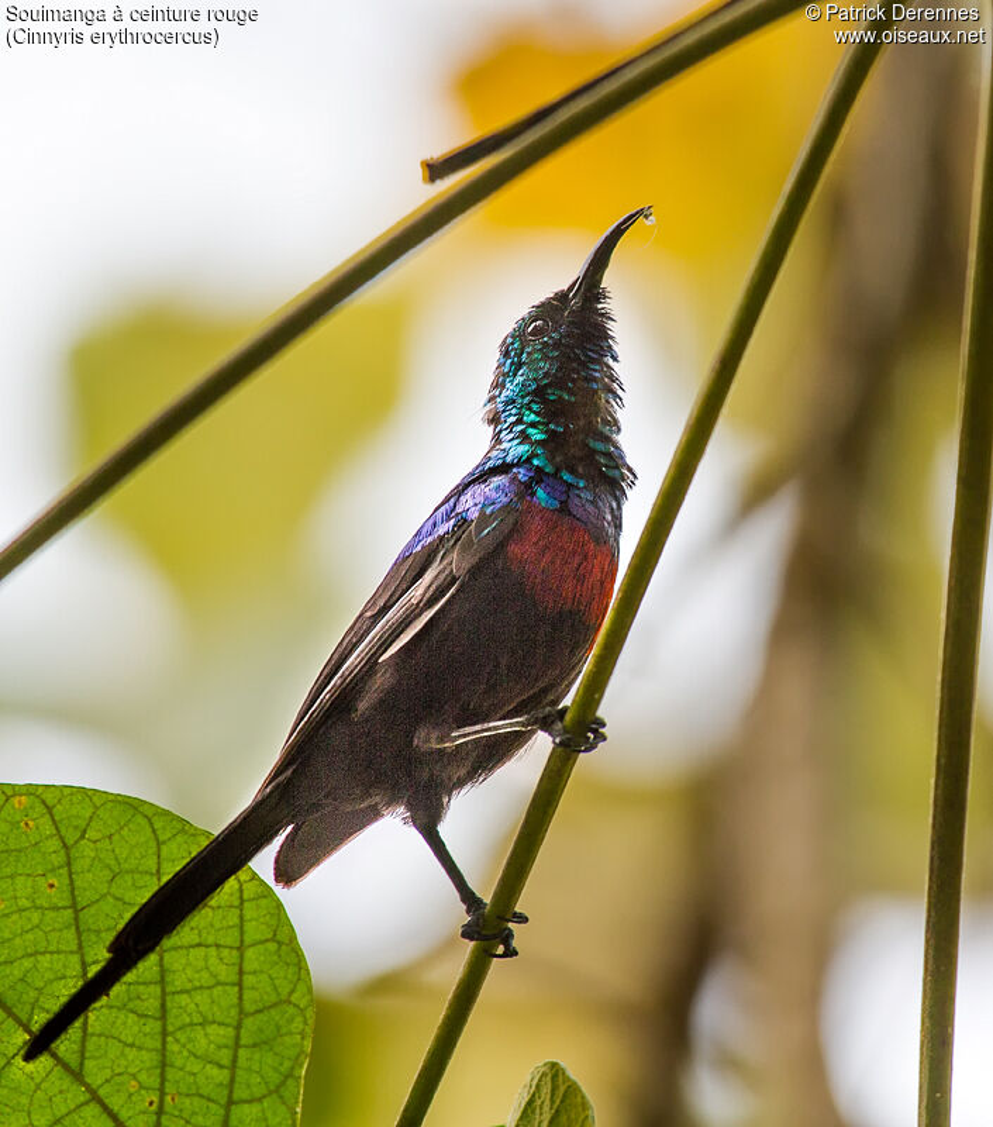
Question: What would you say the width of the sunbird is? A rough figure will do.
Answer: About 3 cm

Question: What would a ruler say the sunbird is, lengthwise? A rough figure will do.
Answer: About 13 cm

